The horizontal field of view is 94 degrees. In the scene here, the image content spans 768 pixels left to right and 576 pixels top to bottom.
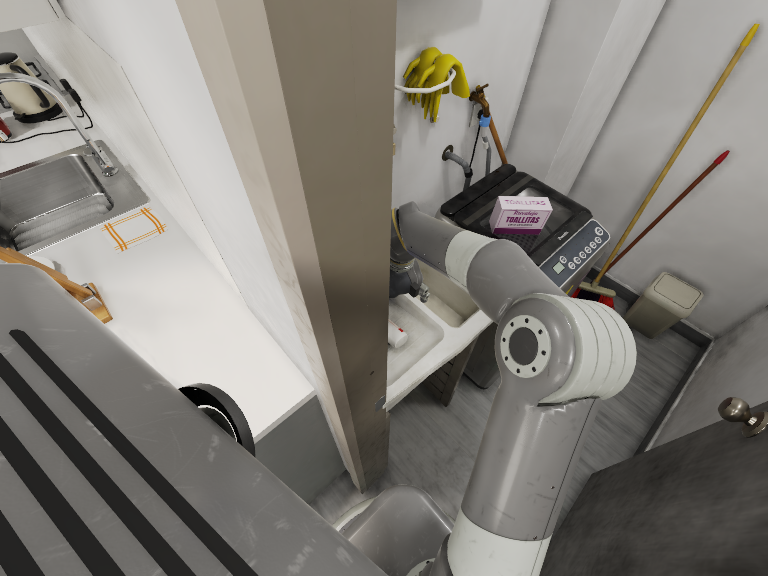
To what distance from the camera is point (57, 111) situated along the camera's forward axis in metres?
1.559

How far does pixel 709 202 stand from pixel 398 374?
5.309 ft

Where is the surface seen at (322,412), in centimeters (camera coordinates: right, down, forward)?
(-16.2, 32.9, 94.6)

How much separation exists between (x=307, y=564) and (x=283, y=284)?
1.158 feet

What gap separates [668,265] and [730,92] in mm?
800

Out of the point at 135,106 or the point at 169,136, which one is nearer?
the point at 169,136

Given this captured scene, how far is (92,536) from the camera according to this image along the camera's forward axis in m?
0.067

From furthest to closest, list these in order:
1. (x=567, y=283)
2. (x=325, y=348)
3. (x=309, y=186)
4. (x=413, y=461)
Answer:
(x=413, y=461) → (x=567, y=283) → (x=325, y=348) → (x=309, y=186)

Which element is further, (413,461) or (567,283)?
(413,461)

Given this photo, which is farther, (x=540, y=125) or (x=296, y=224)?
(x=540, y=125)

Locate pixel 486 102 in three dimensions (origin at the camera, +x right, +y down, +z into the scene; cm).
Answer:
(34.5, -62.4, 120.5)

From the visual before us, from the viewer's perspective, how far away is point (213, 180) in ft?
1.464

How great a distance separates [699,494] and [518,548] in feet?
2.521

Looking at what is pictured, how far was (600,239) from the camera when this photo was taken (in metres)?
1.249

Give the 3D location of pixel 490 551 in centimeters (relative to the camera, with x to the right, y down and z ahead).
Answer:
(10.7, 26.5, 36.0)

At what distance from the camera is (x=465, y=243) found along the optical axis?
46.9cm

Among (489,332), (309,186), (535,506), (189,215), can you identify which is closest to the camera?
(309,186)

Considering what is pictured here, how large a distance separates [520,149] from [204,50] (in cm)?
163.2

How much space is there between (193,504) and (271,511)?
0.018m

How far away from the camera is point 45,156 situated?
1378 mm

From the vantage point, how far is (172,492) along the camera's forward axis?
3.19 inches

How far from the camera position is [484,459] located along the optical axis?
0.374 metres

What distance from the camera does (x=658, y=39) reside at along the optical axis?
4.559 feet
